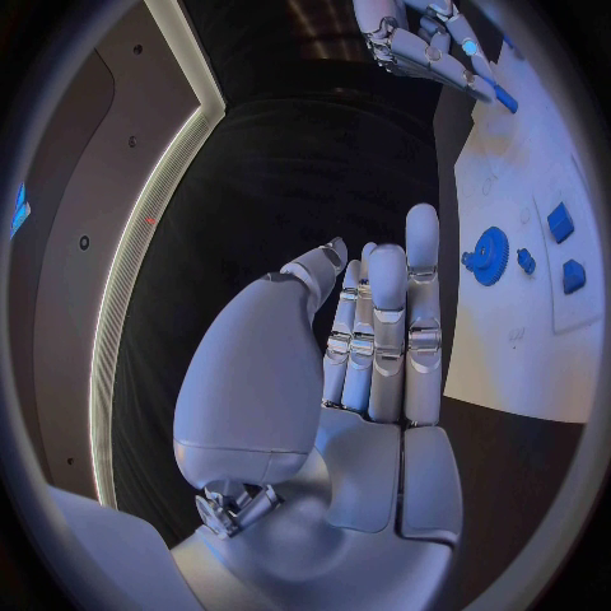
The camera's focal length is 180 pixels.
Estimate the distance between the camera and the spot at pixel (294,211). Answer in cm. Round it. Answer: About 71 cm from the camera.
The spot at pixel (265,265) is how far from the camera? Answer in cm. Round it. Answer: Roughly 70 cm.
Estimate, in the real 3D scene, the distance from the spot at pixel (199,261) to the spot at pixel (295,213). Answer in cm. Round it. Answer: Close to 52 cm.
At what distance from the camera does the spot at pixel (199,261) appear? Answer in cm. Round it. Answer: I'd estimate 77 cm.
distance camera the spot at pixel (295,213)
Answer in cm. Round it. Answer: Approximately 71 cm.
